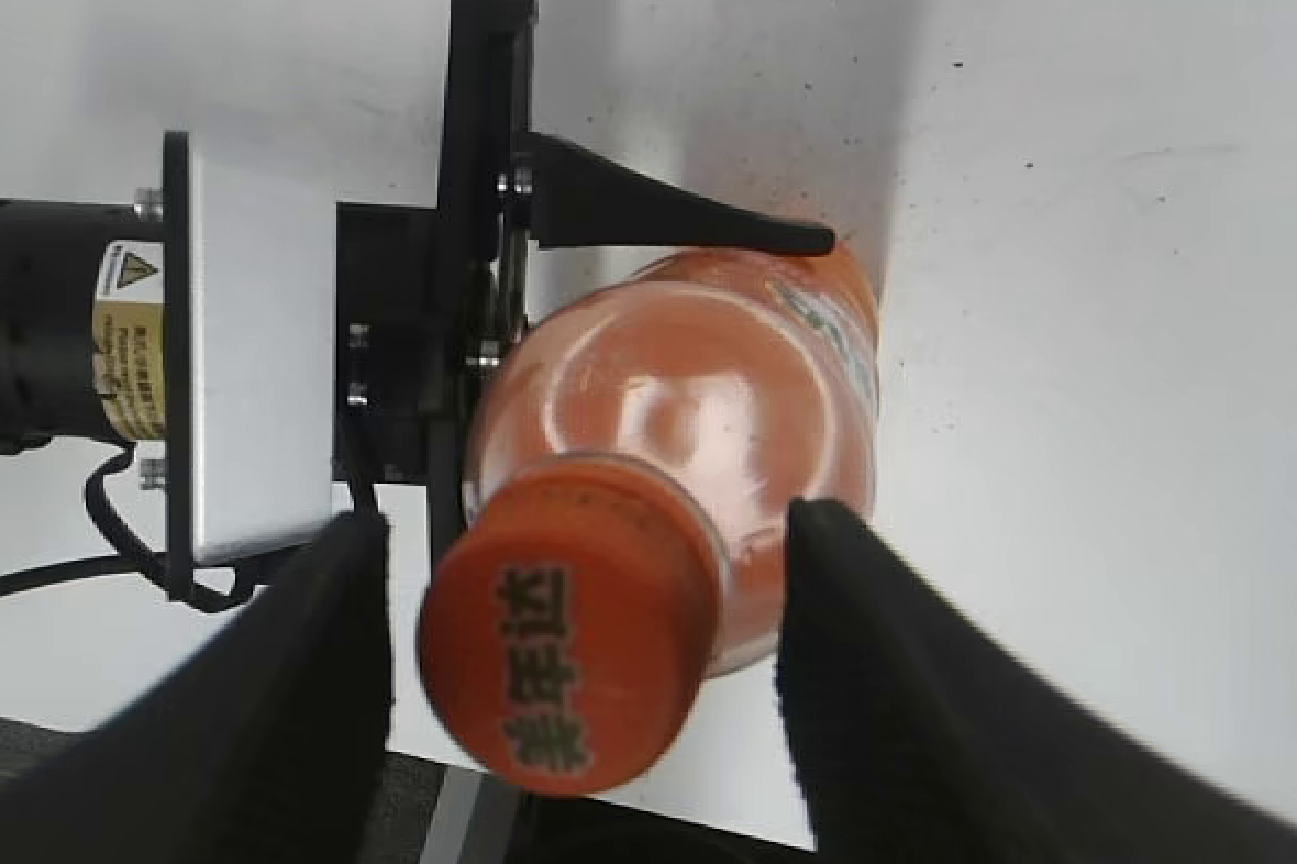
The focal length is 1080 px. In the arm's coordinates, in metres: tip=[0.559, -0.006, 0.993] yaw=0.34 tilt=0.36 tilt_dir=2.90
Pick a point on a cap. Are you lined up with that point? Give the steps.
Cap: pixel (583, 627)
Going straight down, the gripper lands at: (588, 584)
Gap right in the picture ≈ 0.005 m
Gap up in the picture ≈ 0.005 m (as if seen from straight overhead; perspective puts the point's pixel below the landing spot)
Picture right, in the arm's axes = (cos(yaw), sin(yaw)) = (cos(0.34), sin(0.34)) = (0.943, 0.333)
Picture up, in the arm's axes = (-sin(yaw), cos(yaw)) = (-0.333, 0.943)
Move = gap right · picture right + gap up · picture up = 0.005 · (0.943, 0.333) + 0.005 · (-0.333, 0.943) = (0.003, 0.006) m
Goal = tip + move = (0.559, -0.006) + (0.003, 0.006) = (0.562, 0.000) m
Length of the move = √(0.003² + 0.006²) = 0.007 m
Lined up (within 0.02 m)? 0.007 < 0.02, so yes
